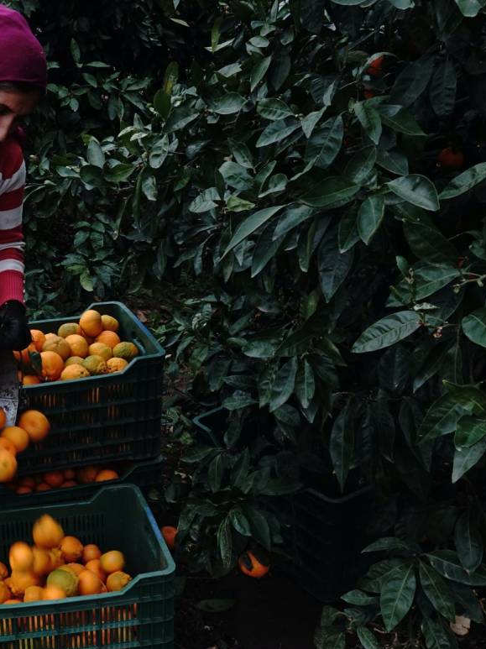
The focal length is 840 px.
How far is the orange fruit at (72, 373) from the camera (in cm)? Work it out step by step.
Edges: (59, 377), (90, 373)
Physical span ≈ 9.5 cm
Span in pixels = sqrt((90 - 59)^2 + (377 - 373)^2) = 31 px
Depth = focal length * physical span / span in pixels = 840 * 9.5 / 31 = 257.4 cm
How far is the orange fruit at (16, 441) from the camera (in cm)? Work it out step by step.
Edges: (6, 427), (26, 448)
Physical span ≈ 8.3 cm
Span in pixels = sqrt((26 - 6)^2 + (448 - 427)^2) = 29 px
Depth = focal length * physical span / span in pixels = 840 * 8.3 / 29 = 240.4 cm
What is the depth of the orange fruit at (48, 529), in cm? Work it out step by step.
Edges: (46, 514), (46, 549)
Physical span ≈ 10.7 cm
Span in pixels = 549 - 514 = 35 px
Depth = focal length * physical span / span in pixels = 840 * 10.7 / 35 = 256.8 cm
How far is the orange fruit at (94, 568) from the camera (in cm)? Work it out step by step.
Edges: (94, 559), (102, 583)
Physical span ≈ 7.7 cm
Span in pixels = sqrt((102 - 94)^2 + (583 - 559)^2) = 25 px
Depth = focal length * physical span / span in pixels = 840 * 7.7 / 25 = 258.7 cm
